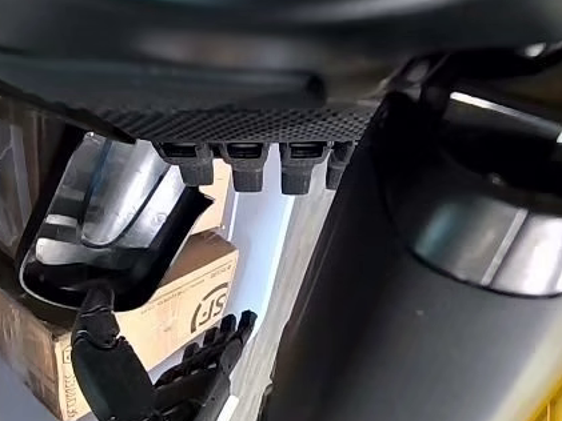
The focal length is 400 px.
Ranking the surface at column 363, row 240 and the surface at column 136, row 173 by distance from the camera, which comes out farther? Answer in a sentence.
Between the surface at column 363, row 240 and the surface at column 136, row 173, the greater distance from the camera belongs to the surface at column 136, row 173.
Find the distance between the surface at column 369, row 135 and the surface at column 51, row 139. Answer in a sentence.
The straight-line distance between the surface at column 369, row 135 and the surface at column 51, row 139 is 0.305 m.
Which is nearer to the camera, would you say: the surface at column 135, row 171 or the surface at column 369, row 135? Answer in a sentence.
In the comparison between the surface at column 135, row 171 and the surface at column 369, row 135, the closer to the camera is the surface at column 369, row 135.
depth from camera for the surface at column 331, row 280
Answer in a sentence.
Measured from the camera, the surface at column 331, row 280 is 0.066 m away.
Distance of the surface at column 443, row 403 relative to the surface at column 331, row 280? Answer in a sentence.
The straight-line distance between the surface at column 331, row 280 and the surface at column 443, row 403 is 0.025 m.
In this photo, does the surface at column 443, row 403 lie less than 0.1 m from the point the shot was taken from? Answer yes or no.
yes
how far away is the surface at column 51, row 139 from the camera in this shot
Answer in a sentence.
From the look of it, the surface at column 51, row 139 is 0.302 m from the camera.
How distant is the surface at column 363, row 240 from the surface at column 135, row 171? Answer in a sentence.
The direct distance between the surface at column 135, row 171 and the surface at column 363, row 240 works out to 0.324 m.
